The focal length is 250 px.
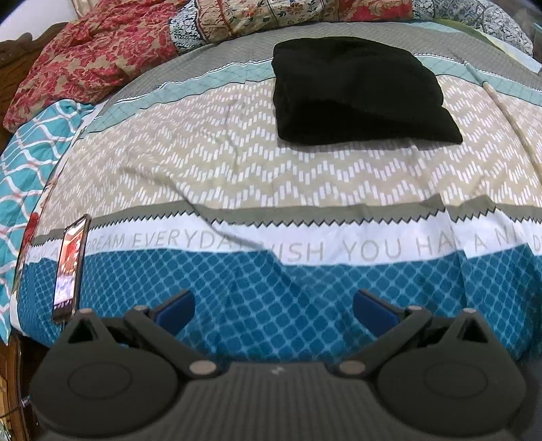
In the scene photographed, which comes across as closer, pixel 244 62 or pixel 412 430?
pixel 412 430

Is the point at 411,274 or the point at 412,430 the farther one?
the point at 411,274

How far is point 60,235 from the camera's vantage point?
0.948 feet

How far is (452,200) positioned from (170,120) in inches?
15.75

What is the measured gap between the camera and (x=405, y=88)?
0.22m

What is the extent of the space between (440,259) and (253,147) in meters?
0.22

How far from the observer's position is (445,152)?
0.748 feet

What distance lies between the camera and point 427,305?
0.16m

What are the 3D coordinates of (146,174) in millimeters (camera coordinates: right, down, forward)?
(-157, -70, 269)

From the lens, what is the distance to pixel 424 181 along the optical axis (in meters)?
0.21

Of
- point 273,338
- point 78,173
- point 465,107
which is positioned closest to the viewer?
point 273,338

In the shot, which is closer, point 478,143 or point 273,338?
point 273,338

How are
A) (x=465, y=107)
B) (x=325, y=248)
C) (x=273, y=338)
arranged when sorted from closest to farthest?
(x=273, y=338)
(x=325, y=248)
(x=465, y=107)

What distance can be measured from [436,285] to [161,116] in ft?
1.46

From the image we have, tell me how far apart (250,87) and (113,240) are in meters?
0.29

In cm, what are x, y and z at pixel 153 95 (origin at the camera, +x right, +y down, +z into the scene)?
(-25.6, -28.5, 41.9)

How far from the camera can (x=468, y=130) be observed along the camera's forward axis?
0.760 feet

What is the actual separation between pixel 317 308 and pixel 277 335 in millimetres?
35

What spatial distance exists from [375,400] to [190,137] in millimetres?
321

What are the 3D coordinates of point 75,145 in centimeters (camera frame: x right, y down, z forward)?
(-47.6, -20.6, 42.4)

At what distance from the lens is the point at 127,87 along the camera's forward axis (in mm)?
477

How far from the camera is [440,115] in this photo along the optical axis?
217 mm

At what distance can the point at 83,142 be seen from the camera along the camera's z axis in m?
0.41
